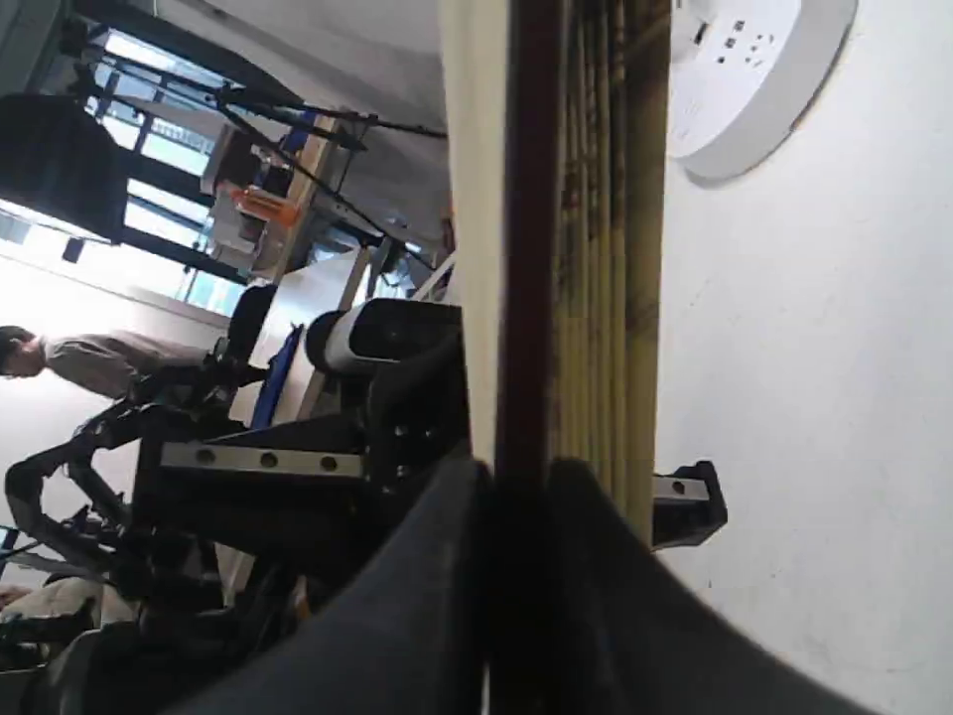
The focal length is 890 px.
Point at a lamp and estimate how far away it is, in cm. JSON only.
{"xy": [26, 162], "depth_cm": 334.5}
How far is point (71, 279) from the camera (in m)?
3.64
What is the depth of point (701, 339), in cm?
48.5
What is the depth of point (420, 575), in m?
0.08
